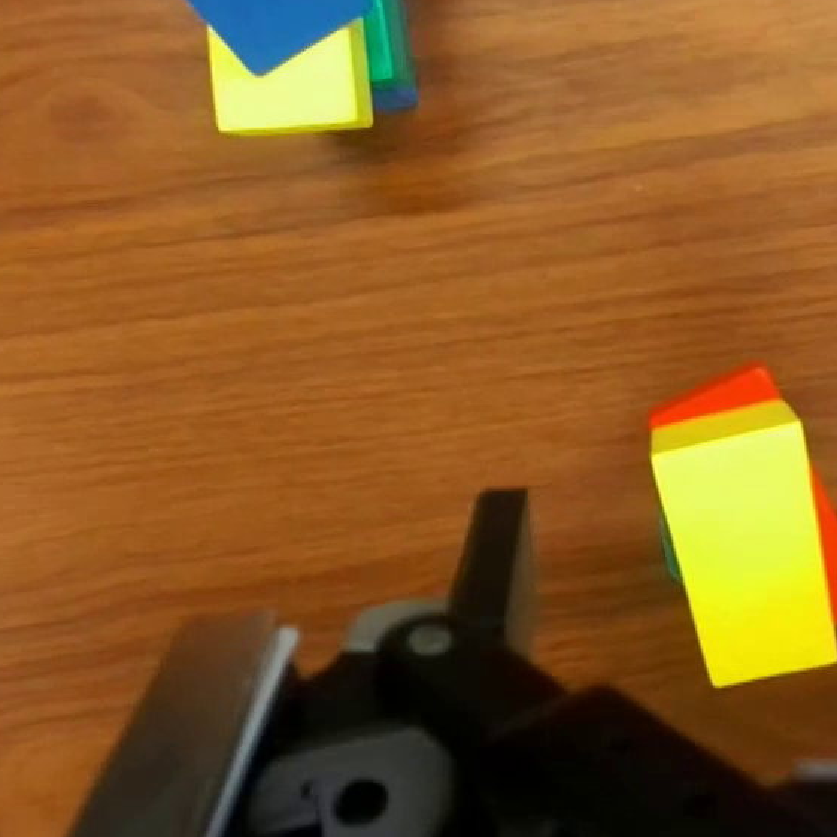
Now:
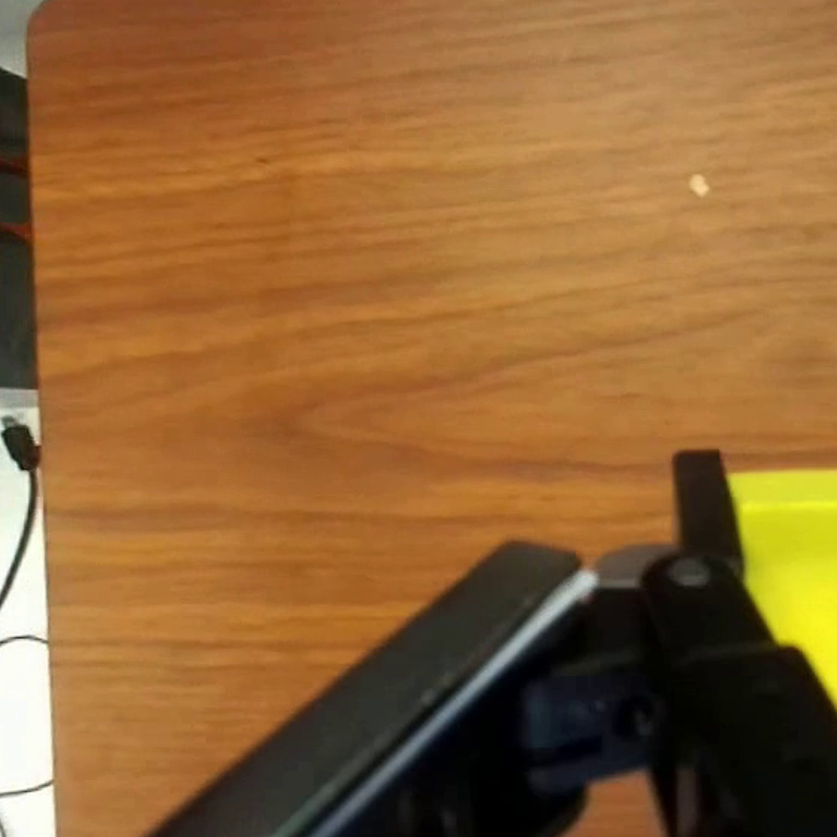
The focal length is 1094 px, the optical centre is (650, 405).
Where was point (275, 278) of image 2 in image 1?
out of view
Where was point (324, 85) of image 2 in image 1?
out of view
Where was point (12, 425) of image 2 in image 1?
out of view
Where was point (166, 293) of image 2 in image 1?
out of view
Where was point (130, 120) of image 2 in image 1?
out of view
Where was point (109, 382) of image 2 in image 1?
out of view
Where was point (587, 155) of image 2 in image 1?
out of view
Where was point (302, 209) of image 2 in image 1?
out of view
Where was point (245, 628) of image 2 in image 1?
out of view
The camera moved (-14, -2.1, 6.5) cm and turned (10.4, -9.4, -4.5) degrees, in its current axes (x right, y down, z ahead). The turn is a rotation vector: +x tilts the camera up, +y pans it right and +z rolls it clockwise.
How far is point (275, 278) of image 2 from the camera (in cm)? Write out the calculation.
In image 1: out of view, so can't triangulate
Estimated depth ≈ 30.1 cm
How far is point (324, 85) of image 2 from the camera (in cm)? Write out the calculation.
In image 1: out of view, so can't triangulate
Estimated depth ≈ 29.8 cm
